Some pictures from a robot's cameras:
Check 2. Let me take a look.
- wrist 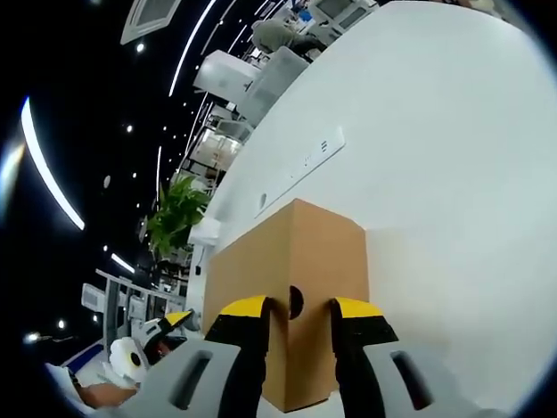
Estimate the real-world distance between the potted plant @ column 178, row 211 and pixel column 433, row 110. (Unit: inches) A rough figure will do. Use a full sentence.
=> The direct distance between the potted plant @ column 178, row 211 and pixel column 433, row 110 works out to 31 in.
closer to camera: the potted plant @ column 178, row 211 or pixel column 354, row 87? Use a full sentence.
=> Of the potted plant @ column 178, row 211 and pixel column 354, row 87, the lower depth value goes to pixel column 354, row 87.
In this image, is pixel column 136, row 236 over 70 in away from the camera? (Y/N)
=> Y
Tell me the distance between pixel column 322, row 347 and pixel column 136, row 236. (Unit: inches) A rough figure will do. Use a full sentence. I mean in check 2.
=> The distance of pixel column 322, row 347 from pixel column 136, row 236 is about 233 in.
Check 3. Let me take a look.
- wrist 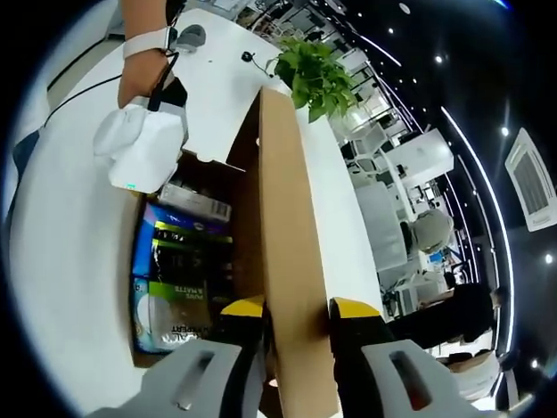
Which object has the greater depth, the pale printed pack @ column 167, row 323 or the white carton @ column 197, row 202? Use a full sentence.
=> When the pale printed pack @ column 167, row 323 and the white carton @ column 197, row 202 are compared by camera distance, the farther is the white carton.
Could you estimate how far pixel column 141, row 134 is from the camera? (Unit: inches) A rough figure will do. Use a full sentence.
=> Seen from the camera, pixel column 141, row 134 lies at a depth of 4 in.
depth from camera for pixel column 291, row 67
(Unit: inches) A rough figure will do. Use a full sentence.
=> The distance from the camera to pixel column 291, row 67 is 18 in.
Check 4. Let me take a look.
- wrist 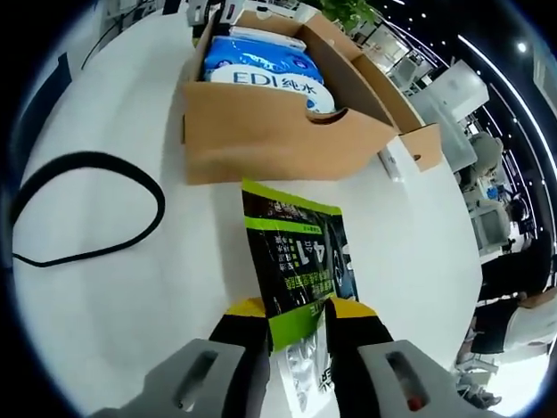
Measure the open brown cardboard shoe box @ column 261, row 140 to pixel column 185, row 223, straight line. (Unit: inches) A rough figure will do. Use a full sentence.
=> The distance from the open brown cardboard shoe box @ column 261, row 140 to pixel column 185, row 223 is 3 in.
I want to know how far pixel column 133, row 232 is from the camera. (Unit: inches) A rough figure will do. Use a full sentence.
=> The distance between the lens and pixel column 133, row 232 is 4 in.
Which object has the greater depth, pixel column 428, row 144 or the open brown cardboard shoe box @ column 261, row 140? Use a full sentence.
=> Of pixel column 428, row 144 and the open brown cardboard shoe box @ column 261, row 140, the camera is farther from pixel column 428, row 144.
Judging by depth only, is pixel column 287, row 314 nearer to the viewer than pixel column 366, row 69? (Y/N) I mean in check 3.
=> Y
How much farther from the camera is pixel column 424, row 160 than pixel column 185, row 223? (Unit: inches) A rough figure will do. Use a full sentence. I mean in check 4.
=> Relative to pixel column 185, row 223, pixel column 424, row 160 is further back by 2 in.
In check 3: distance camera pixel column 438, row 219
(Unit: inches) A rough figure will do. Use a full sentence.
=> Seen from the camera, pixel column 438, row 219 lies at a depth of 61 in.
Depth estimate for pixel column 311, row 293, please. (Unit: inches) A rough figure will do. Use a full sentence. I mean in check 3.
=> Pixel column 311, row 293 sits 4 in from the camera.
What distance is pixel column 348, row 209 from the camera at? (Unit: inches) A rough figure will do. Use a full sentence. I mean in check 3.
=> Relative to the camera, pixel column 348, row 209 sits at a depth of 30 in.
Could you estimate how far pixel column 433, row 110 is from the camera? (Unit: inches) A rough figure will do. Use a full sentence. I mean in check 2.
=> The z-distance from the camera to pixel column 433, row 110 is 5 in.
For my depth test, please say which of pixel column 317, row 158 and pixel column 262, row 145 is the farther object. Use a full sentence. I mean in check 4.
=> Of pixel column 317, row 158 and pixel column 262, row 145, the one with the larger depth is pixel column 317, row 158.
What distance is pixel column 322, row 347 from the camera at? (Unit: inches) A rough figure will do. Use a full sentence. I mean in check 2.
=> The camera sees pixel column 322, row 347 at a depth of 4 in.
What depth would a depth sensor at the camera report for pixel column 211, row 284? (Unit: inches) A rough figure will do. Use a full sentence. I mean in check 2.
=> From the lens, pixel column 211, row 284 is about 11 in away.
